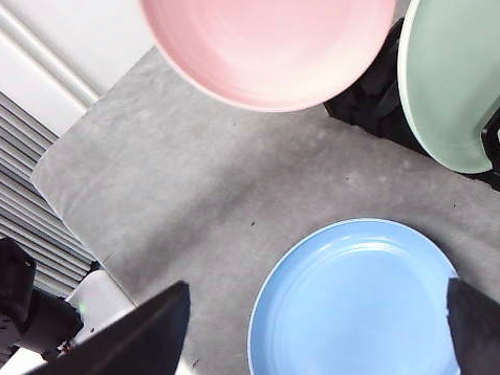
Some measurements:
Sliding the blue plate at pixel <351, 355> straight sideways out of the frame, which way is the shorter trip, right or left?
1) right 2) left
1)
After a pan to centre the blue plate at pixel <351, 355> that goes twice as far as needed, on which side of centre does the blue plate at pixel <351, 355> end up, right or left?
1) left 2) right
1)
